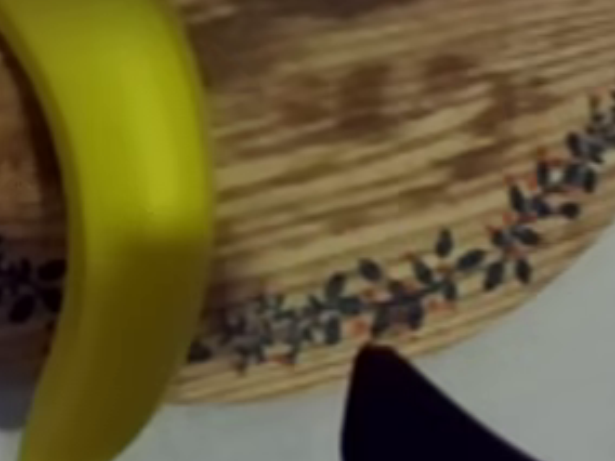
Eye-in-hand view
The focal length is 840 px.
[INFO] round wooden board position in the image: (449,91)
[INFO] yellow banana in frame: Yes
